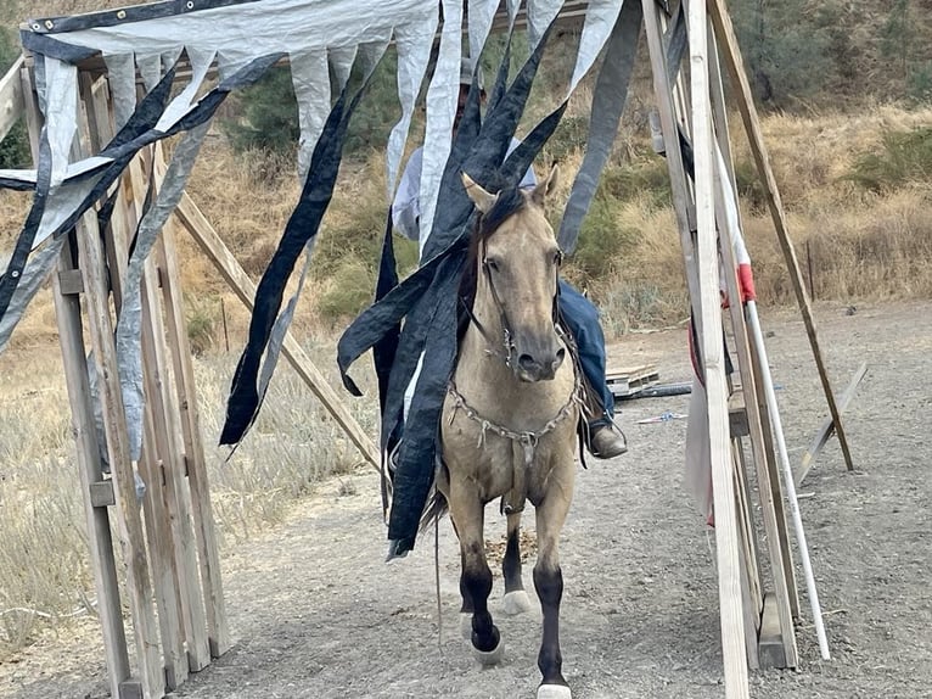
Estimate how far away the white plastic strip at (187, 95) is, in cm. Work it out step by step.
Edge pixels: (198, 45), (165, 131)
Physical size: about 39.3 cm
Size in the image = sqrt((198 - 165)^2 + (131 - 45)^2) = 92 px
Focal length: about 1180 px
Distance = focal length * physical size / size in the image = 1180 * 39.3 / 92 = 504.1 cm
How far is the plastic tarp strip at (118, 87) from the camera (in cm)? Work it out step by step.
Edge pixels: (106, 55), (118, 130)
Physical size: about 33.6 cm
Size in the image = sqrt((118 - 106)^2 + (130 - 55)^2) = 76 px
Distance = focal length * physical size / size in the image = 1180 * 33.6 / 76 = 521.7 cm
